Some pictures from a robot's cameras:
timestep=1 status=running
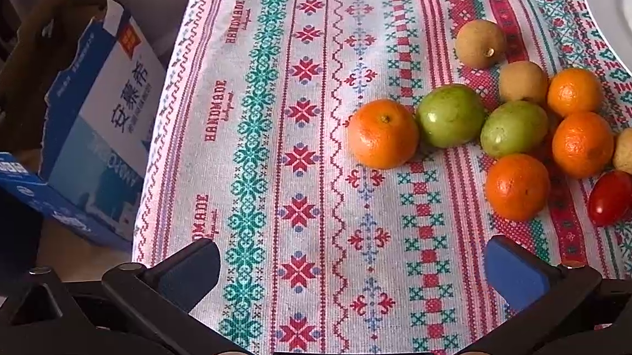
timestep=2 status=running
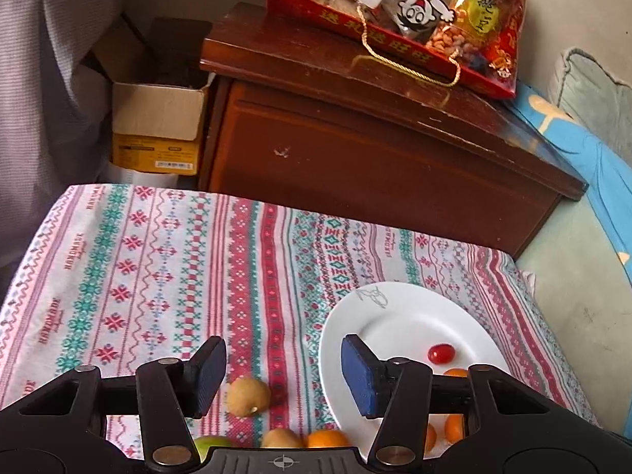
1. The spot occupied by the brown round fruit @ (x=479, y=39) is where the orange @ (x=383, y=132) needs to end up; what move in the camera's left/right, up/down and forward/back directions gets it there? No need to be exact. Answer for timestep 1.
right by 55mm, up by 52mm, forward by 30mm
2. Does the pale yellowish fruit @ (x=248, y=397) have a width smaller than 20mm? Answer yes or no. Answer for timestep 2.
no
